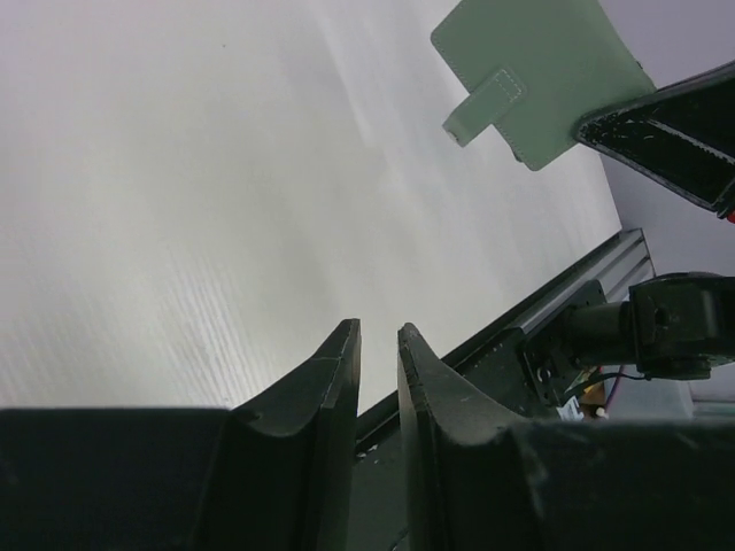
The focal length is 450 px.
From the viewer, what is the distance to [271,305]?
0.27m

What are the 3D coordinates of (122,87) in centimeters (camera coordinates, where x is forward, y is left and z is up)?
(23.2, 13.1, 9.9)

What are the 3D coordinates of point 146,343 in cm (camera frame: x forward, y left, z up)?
(21.9, 11.1, -3.3)

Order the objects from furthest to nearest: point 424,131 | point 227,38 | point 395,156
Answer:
1. point 424,131
2. point 395,156
3. point 227,38

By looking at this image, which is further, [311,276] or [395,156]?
[395,156]

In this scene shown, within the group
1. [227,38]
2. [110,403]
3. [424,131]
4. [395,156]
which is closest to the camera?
[110,403]

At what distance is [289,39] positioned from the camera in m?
0.31

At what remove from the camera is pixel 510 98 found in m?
0.26

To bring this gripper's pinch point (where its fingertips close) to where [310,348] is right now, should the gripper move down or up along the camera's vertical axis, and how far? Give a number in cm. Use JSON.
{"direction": "down", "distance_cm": 2.6}

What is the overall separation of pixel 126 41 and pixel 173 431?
0.27 m

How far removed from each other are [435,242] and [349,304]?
0.351 feet

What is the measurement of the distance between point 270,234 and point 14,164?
0.13 meters

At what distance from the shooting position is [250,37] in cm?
28.9

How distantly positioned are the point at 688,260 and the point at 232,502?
0.79 m

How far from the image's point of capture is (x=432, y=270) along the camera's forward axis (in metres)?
0.36

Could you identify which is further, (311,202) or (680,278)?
(680,278)

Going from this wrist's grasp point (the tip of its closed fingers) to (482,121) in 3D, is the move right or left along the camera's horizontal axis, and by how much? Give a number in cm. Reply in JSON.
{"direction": "right", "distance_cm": 6.5}

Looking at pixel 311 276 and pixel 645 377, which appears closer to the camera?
pixel 311 276

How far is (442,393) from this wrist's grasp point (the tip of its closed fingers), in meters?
0.06

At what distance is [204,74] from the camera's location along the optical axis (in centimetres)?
26.3

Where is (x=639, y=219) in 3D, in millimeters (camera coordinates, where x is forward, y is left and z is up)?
(684, -409, 87)

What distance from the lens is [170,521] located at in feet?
0.10

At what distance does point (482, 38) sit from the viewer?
250 mm

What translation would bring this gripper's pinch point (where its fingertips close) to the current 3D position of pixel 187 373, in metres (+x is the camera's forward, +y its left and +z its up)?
(0.080, 0.096, -0.031)

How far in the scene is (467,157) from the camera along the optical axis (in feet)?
1.39

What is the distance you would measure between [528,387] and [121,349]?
343 mm

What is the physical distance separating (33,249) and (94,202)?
3.4 cm
